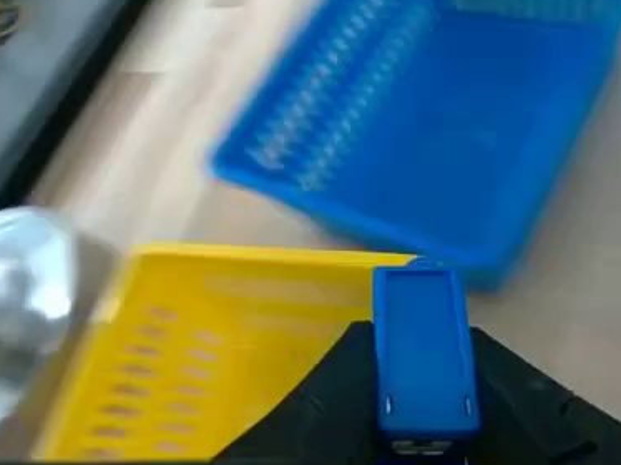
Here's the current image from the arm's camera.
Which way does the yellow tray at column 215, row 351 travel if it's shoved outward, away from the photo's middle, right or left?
Left.
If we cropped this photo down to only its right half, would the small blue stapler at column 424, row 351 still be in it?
Yes.
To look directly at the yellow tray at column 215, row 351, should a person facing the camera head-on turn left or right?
Right.
